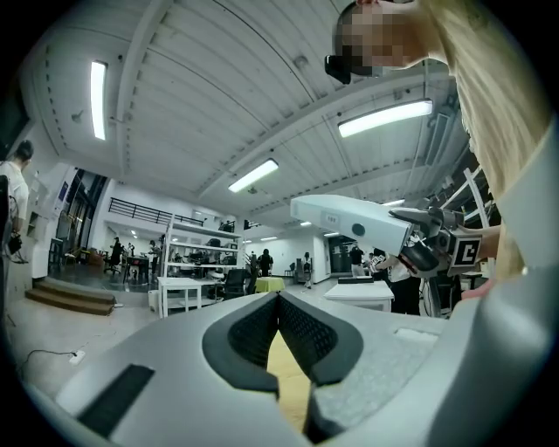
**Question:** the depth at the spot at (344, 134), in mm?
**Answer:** 1504 millimetres.

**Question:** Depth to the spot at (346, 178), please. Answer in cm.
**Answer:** 311.9 centimetres.

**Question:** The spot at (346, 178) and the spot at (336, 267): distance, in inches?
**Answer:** 176.1 inches.

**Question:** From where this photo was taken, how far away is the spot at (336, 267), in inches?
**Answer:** 235.1 inches.

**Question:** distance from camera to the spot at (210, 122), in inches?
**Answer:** 63.7 inches.

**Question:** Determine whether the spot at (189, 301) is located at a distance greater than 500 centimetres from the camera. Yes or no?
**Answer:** No.

